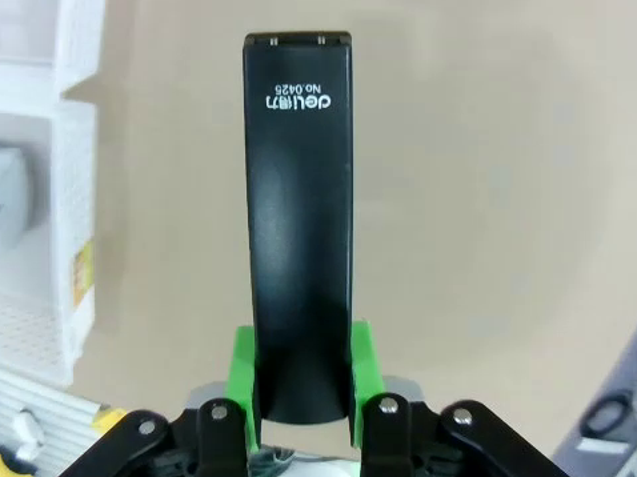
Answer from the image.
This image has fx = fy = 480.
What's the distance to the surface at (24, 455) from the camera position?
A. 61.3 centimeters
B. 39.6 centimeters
A
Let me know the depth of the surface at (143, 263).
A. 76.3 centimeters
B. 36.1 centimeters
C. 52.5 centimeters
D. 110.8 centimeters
B
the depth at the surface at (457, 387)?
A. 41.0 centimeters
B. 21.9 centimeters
A
